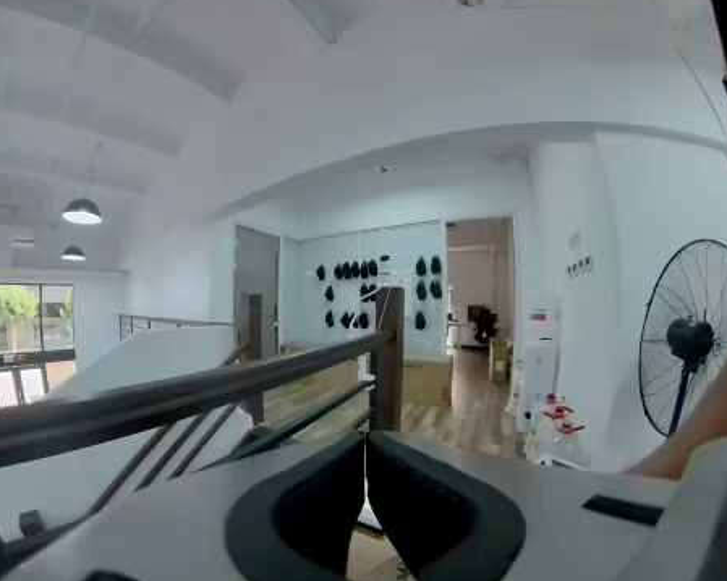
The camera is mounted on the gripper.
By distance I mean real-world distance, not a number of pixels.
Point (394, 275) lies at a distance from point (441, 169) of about 1.66 m.
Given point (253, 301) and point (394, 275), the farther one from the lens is point (394, 275).
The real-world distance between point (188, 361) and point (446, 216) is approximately 3.31 m.
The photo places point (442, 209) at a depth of 3.18 m.
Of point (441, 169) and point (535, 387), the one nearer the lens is point (535, 387).
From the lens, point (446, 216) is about 3.16 m away.
